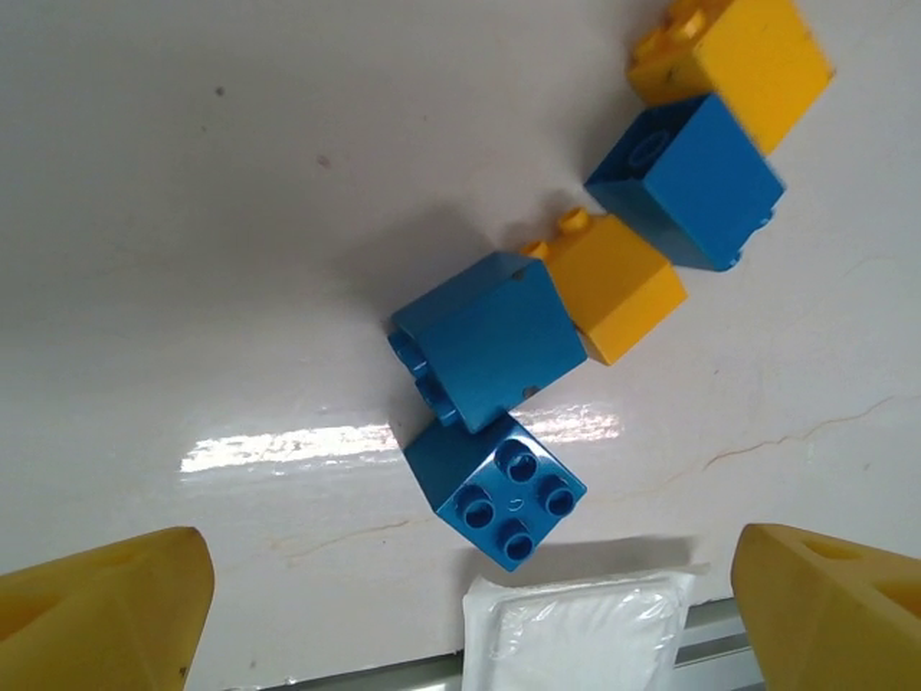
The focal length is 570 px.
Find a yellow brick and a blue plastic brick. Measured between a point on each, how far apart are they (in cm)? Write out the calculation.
Yellow brick: at (619, 287), depth ≈ 15.4 cm
Blue plastic brick: at (685, 179), depth ≈ 15.1 cm
Offset across the image ≈ 3.3 cm
Depth offset = 15.4 − 15.1 = 0.3 cm
Total distance = √(offset across the image² + depth offset²) = √(3.3² + 0.3²) = 3.3 cm
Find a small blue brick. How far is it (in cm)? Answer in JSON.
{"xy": [494, 482], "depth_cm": 14.5}
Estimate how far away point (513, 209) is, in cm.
17.0
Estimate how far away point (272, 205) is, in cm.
15.0
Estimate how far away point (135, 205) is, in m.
0.141
